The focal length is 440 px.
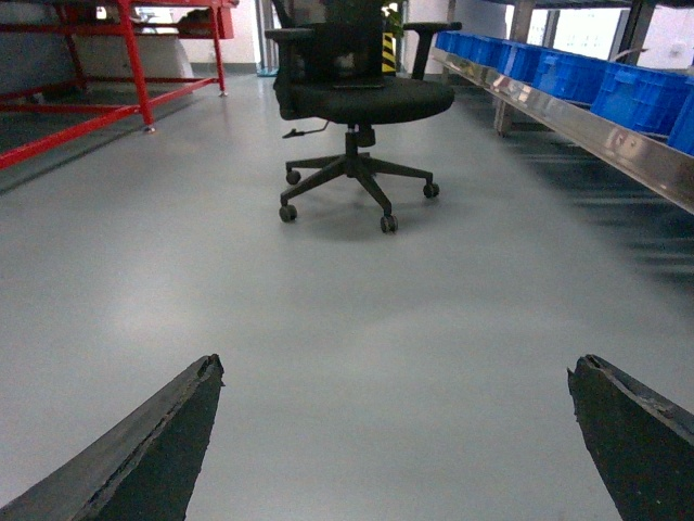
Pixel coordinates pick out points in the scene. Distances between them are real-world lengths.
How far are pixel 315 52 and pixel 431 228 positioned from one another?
0.760m

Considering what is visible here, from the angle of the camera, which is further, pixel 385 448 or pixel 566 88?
pixel 566 88

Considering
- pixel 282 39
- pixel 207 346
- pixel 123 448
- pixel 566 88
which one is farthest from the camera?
pixel 566 88

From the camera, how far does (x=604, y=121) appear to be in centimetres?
128.1

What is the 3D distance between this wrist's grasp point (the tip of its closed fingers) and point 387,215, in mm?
1400

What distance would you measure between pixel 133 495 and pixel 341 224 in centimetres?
149.6

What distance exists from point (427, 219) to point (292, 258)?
0.543 meters

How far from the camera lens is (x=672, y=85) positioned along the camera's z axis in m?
1.143

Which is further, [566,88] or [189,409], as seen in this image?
[566,88]

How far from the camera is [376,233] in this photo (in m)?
1.482

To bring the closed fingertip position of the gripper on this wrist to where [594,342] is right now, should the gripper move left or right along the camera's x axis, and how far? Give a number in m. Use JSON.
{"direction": "right", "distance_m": 0.549}

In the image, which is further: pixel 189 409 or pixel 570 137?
pixel 570 137

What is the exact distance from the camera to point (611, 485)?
0.289 feet

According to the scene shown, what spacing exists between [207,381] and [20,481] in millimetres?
860

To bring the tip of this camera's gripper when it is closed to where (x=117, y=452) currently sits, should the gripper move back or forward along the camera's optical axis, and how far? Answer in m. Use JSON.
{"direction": "back", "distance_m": 0.033}

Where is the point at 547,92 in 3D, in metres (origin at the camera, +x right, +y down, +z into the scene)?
(0.757, -0.694, 1.697)

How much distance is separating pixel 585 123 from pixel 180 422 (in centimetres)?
159.5

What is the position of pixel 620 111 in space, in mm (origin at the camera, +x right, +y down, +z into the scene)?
(809, -480, 1309)

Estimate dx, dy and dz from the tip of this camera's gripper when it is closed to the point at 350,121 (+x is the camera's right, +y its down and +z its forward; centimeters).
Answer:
(-2.0, -46.7, 119.9)

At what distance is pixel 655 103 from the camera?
3.860ft

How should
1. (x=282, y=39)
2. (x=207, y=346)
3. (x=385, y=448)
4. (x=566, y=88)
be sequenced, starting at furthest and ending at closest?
(x=566, y=88), (x=282, y=39), (x=207, y=346), (x=385, y=448)

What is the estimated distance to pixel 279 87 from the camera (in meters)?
1.436

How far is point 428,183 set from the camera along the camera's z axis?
175.3 centimetres

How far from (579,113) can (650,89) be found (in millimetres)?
236

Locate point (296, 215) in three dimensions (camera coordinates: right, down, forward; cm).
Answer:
(-20.9, -19.4, 157.4)

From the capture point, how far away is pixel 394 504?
67.5cm

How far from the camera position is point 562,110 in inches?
60.35
